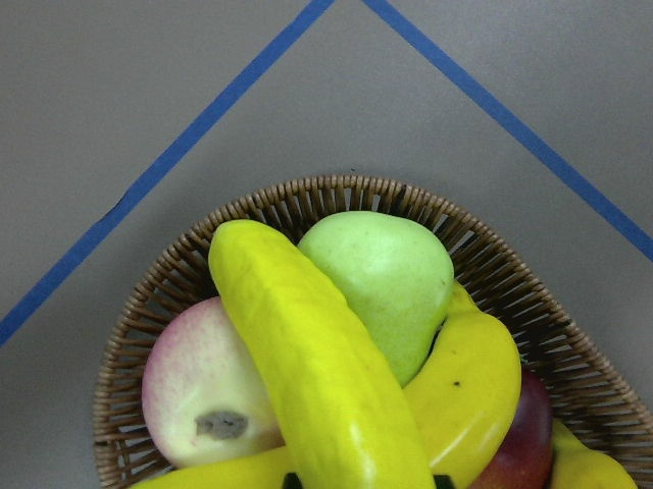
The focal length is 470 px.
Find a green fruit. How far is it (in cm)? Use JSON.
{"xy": [391, 267], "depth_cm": 19.7}
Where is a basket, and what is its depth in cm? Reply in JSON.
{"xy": [593, 397], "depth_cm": 24.2}
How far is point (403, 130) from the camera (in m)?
0.275
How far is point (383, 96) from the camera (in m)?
0.276
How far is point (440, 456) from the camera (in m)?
0.165
